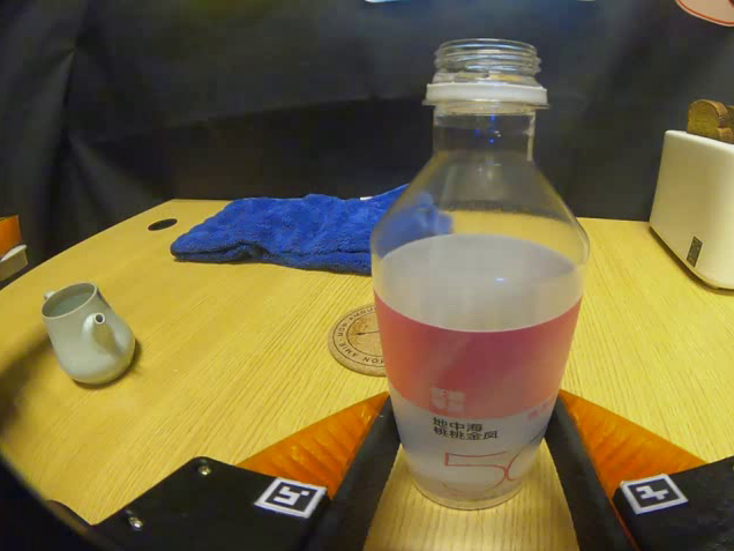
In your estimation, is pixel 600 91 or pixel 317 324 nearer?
pixel 317 324

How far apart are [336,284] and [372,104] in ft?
1.079

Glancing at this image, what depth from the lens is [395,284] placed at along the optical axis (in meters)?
0.089

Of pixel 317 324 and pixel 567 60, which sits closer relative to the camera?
pixel 317 324

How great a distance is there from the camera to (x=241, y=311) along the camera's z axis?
33.0 centimetres

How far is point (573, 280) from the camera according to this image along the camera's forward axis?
0.262 ft

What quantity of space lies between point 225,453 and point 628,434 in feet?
0.657

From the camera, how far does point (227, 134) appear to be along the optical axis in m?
0.615

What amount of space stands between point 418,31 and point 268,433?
55.3 centimetres

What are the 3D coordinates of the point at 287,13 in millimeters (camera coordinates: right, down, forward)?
(-173, -472, 456)

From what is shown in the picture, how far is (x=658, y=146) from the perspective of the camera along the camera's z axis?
1.215ft

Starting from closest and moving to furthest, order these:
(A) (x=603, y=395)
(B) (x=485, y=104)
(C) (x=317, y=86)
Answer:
(B) (x=485, y=104) < (A) (x=603, y=395) < (C) (x=317, y=86)

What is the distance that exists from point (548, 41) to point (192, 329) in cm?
57.3

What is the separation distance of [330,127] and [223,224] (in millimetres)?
239

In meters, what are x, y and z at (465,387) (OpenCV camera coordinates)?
(0.024, 0.033, 0.089)

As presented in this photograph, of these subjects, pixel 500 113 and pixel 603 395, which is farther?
pixel 603 395

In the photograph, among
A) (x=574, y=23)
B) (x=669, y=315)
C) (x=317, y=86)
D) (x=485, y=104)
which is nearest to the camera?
(x=485, y=104)

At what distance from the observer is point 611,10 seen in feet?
0.958

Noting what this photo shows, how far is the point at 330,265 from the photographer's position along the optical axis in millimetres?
381

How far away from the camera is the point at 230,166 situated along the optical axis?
0.652 m

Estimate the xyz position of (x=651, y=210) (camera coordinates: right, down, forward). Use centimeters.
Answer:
(38.7, -9.6, 38.8)

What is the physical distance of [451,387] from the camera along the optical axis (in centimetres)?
9.1

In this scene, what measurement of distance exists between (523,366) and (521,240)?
1.45 inches
